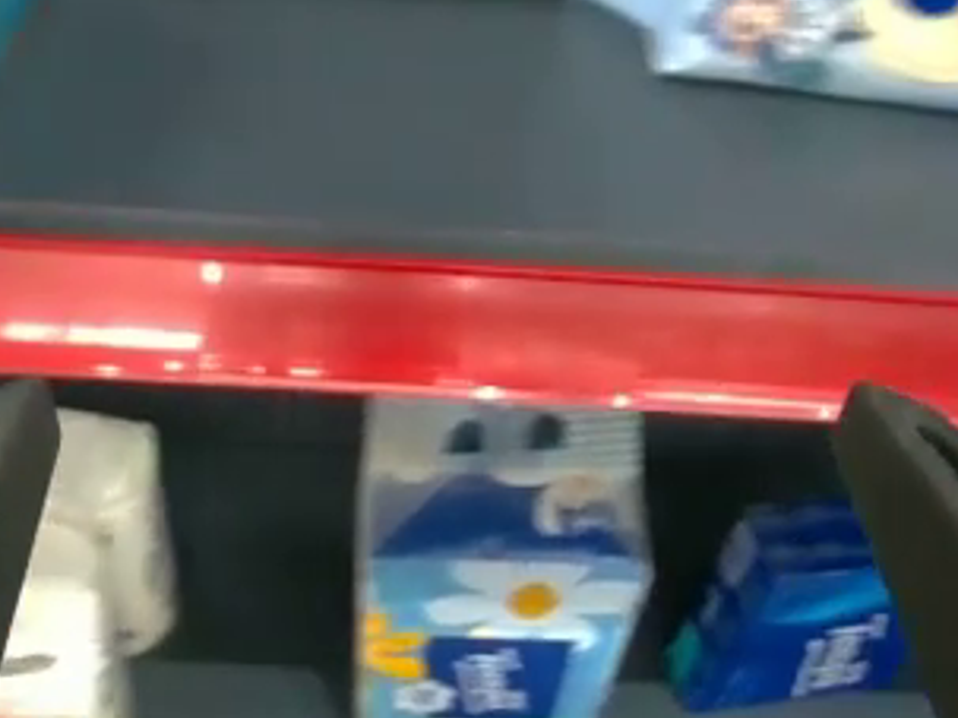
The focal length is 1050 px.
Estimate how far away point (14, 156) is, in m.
0.31
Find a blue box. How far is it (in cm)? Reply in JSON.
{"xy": [504, 517], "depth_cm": 50.5}
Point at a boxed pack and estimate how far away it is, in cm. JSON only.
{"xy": [792, 634], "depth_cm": 60.0}
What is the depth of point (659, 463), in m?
0.77
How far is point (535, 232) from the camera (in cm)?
30.0
